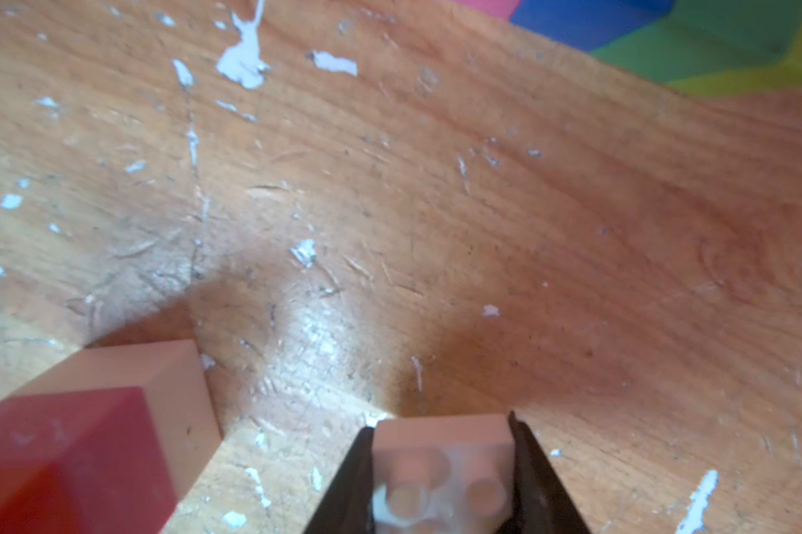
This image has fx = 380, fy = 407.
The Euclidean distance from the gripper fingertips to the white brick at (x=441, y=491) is 1.4 centimeters.
